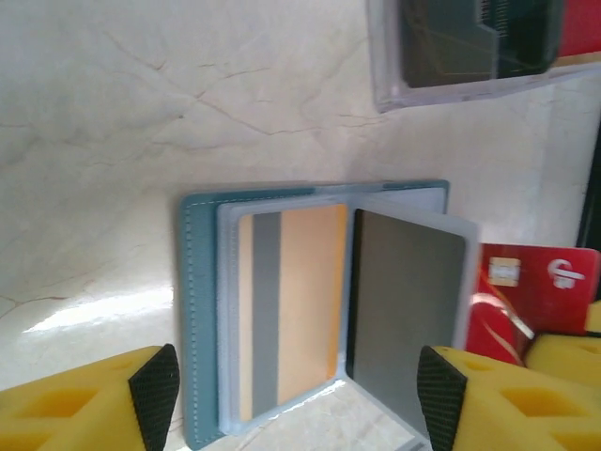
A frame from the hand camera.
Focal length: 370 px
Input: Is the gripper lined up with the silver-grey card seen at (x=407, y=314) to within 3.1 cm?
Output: nope
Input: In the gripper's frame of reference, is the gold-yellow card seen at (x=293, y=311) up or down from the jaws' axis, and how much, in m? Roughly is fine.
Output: 0.03 m down
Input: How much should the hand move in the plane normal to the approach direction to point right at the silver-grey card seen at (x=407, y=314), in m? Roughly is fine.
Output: 0.04 m right, then 0.02 m down
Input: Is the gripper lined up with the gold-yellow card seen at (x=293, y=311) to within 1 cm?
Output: nope
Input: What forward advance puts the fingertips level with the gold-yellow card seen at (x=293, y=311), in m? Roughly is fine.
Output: about 0.05 m
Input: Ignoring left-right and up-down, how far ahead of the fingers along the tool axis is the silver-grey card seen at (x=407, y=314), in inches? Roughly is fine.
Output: about 2 in
